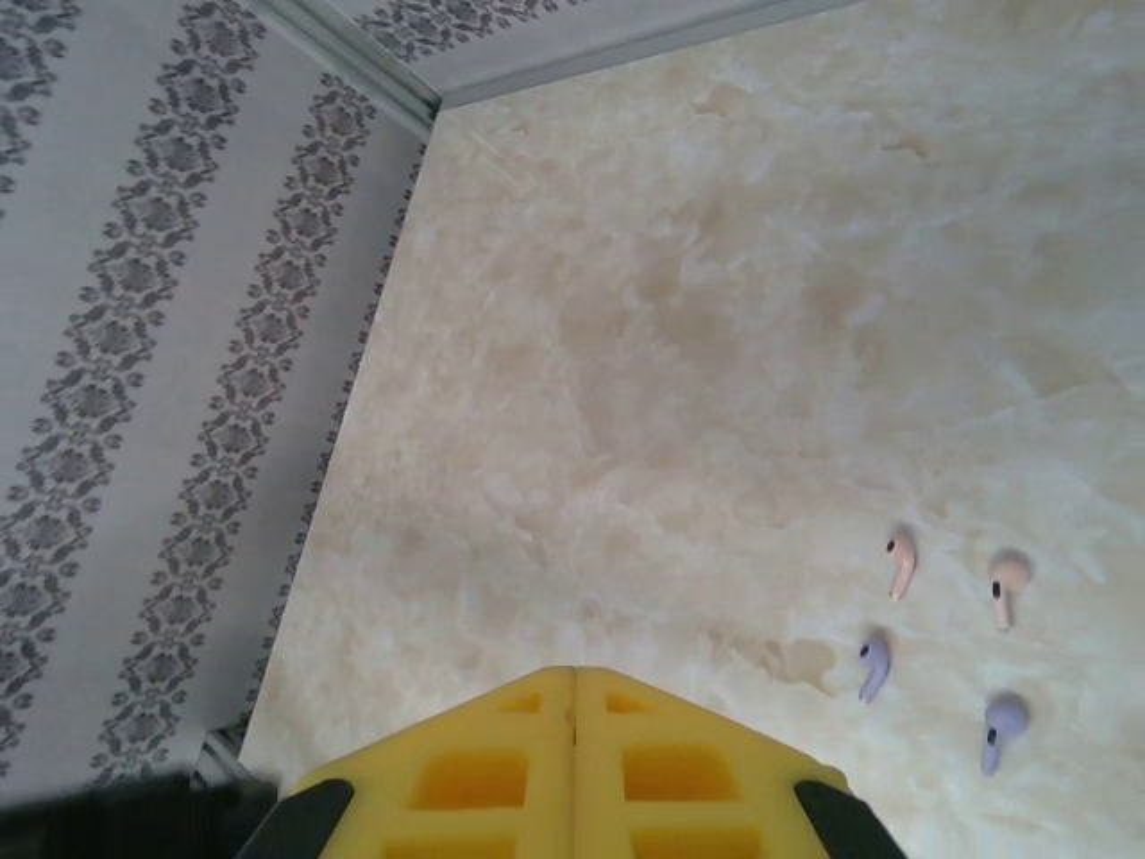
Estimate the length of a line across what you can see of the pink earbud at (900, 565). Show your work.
Physical size ≈ 3.6 cm
Endpoints: (900, 528), (900, 598)
Apparent size = 598 - 528 = 70 px
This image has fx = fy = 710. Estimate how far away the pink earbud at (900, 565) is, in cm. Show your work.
Depth = focal length * physical size / apparent size = 710 * 3.6 / 70 = 36.5 cm
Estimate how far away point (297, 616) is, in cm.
68.9
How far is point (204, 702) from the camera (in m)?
0.730
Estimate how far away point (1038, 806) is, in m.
0.307
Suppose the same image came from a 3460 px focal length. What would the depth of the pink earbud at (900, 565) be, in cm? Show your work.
Depth = focal length * physical size / apparent size = 3460 * 3.6 / 70 = 177.9 cm
